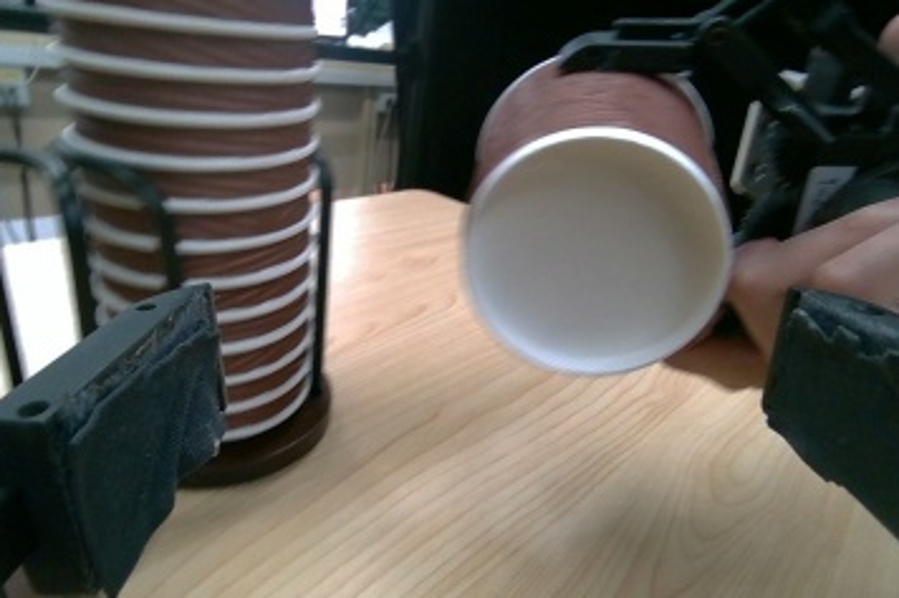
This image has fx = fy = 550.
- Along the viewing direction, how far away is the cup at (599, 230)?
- About 135 millimeters
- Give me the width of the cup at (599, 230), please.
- About 62 millimeters
